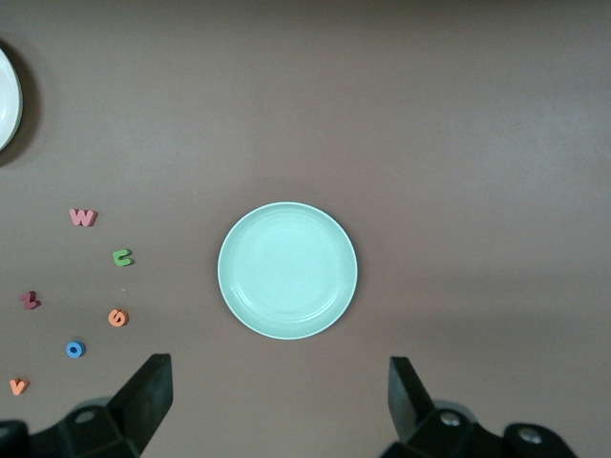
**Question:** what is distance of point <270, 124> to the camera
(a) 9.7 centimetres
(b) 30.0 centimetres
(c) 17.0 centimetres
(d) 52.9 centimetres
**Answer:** (d) 52.9 centimetres

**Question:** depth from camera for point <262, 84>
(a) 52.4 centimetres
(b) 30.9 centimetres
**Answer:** (a) 52.4 centimetres

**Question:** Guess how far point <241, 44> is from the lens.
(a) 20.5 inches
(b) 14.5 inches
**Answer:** (a) 20.5 inches

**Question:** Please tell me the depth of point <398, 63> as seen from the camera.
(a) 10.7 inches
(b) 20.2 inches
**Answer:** (b) 20.2 inches

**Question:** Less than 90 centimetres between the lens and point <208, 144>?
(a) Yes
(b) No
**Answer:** (a) Yes

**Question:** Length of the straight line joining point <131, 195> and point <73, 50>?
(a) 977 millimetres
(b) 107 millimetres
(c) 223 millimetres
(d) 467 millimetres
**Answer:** (c) 223 millimetres

